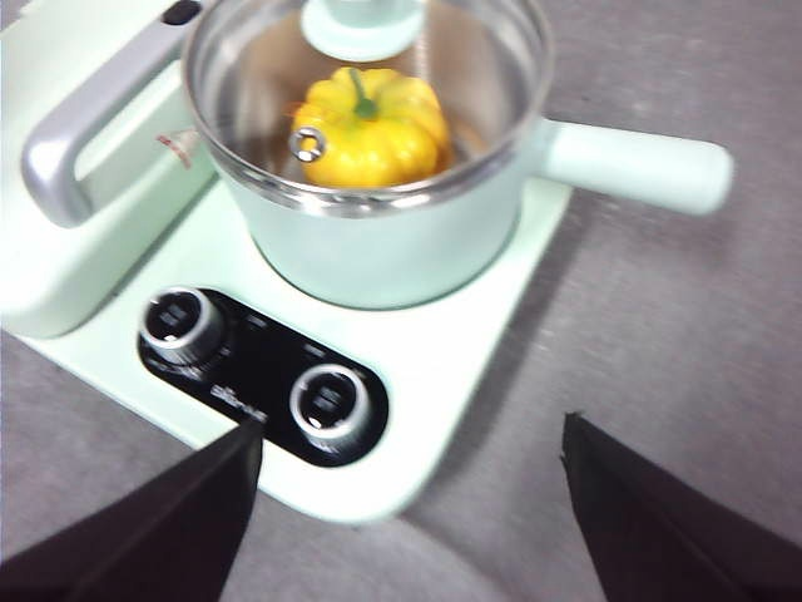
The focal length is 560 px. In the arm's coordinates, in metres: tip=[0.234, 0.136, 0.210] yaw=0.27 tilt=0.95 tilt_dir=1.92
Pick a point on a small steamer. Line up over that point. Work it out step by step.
Small steamer: at (387, 238)
Going straight down, the gripper lands at: (445, 563)
Offset right in the picture ~ -0.017 m
Offset up in the picture ~ 0.103 m
Picture right, in the arm's axes = (cos(yaw), sin(yaw)) = (cos(0.27), sin(0.27)) = (0.964, 0.267)
Picture up, in the arm's axes = (-sin(yaw), cos(yaw)) = (-0.267, 0.964)
Move = offset right * picture right + offset up * picture up = -0.017 * (0.964, 0.267) + 0.103 * (-0.267, 0.964) = (-0.044, 0.095) m
Goal = tip + move = (0.234, 0.136) + (-0.044, 0.095) = (0.190, 0.231) m
Distance to move = sqrt((-0.044)**2 + 0.095**2) = 0.105 m
Lined up before the move (within 0.02 m)? 0.105 >= 0.02, so no
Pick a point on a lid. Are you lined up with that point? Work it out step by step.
Lid: at (362, 95)
Going straight down, the gripper lands at: (445, 563)
Offset right in the picture ~ -0.032 m
Offset up in the picture ~ 0.191 m
Picture right, in the arm's axes = (cos(yaw), sin(yaw)) = (cos(0.27), sin(0.27)) = (0.964, 0.267)
Picture up, in the arm's axes = (-sin(yaw), cos(yaw)) = (-0.267, 0.964)
Move = offset right * picture right + offset up * picture up = -0.032 * (0.964, 0.267) + 0.191 * (-0.267, 0.964) = (-0.082, 0.176) m
Goal = tip + move = (0.234, 0.136) + (-0.082, 0.176) = (0.152, 0.312) m
Distance to move = sqrt((-0.082)**2 + 0.176**2) = 0.194 m
Lined up (within 0.02 m)? 0.194 >= 0.02, so no
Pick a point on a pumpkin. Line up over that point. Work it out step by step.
Pumpkin: at (372, 126)
Going straight down, the gripper lands at: (445, 563)
Offset right in the picture ~ -0.028 m
Offset up in the picture ~ 0.178 m
Picture right, in the arm's axes = (cos(yaw), sin(yaw)) = (cos(0.27), sin(0.27)) = (0.964, 0.267)
Picture up, in the arm's axes = (-sin(yaw), cos(yaw)) = (-0.267, 0.964)
Move = offset right * picture right + offset up * picture up = -0.028 * (0.964, 0.267) + 0.178 * (-0.267, 0.964) = (-0.075, 0.164) m
Goal = tip + move = (0.234, 0.136) + (-0.075, 0.164) = (0.159, 0.300) m
Distance to move = sqrt((-0.075)**2 + 0.164**2) = 0.180 m
Lined up before the move (within 0.02 m)? 0.180 >= 0.02, so no
